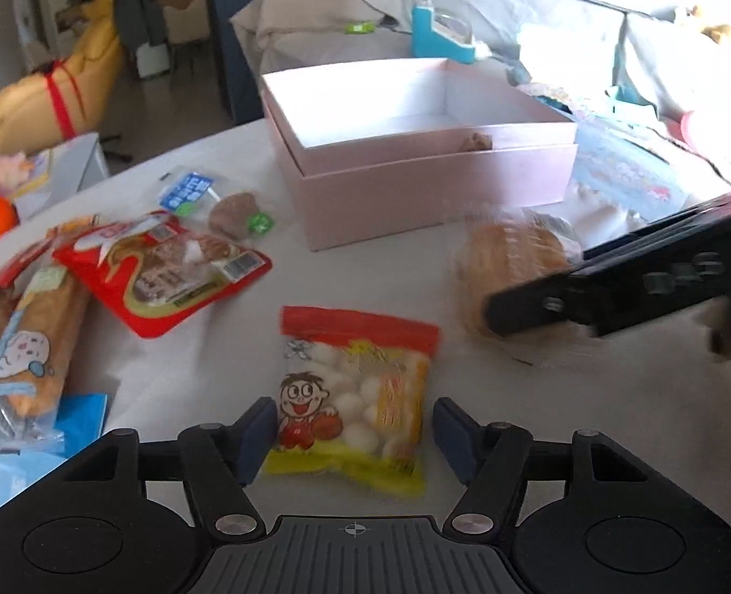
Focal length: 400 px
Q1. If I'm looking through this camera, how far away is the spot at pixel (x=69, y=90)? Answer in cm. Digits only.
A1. 113.0

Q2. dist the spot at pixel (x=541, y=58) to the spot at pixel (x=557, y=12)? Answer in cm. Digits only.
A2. 24.2

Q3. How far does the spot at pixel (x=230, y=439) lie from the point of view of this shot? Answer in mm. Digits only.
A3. 92

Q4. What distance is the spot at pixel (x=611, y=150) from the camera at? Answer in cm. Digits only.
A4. 53.7

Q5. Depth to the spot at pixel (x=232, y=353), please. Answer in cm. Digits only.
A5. 18.6

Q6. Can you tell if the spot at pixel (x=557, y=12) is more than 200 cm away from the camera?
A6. no

